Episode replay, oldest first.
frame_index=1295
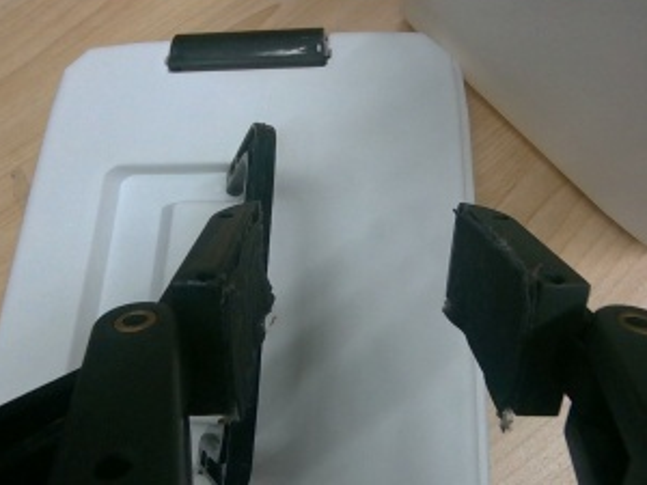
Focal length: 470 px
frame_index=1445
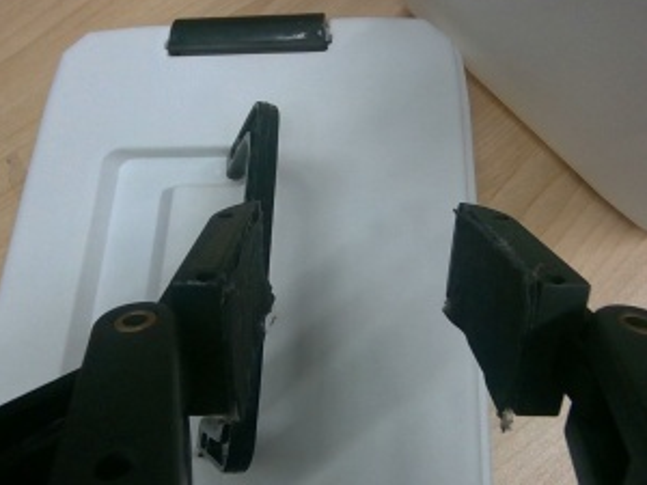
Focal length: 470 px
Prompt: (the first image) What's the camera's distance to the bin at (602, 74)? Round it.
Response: Roughly 14 cm.

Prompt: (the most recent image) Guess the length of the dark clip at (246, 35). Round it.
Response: Approximately 7 cm.

